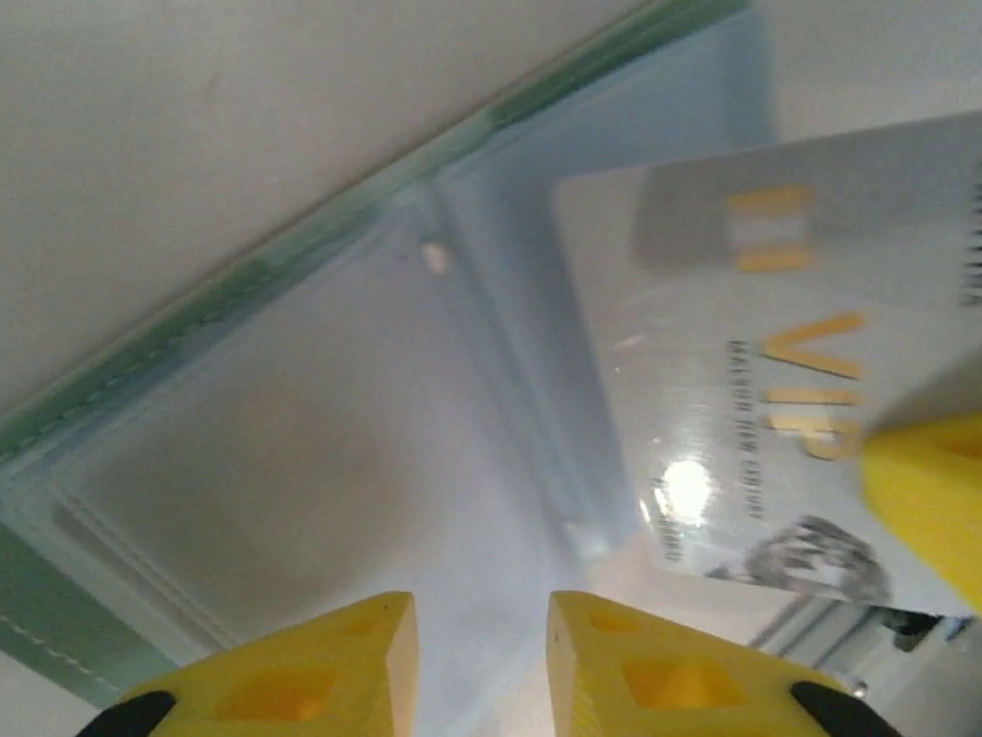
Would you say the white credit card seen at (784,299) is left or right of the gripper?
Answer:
Right.
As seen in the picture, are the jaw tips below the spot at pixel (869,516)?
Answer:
Yes.
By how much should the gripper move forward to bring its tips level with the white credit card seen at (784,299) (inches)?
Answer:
0.5 inches.
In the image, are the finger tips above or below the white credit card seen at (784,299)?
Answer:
Below.
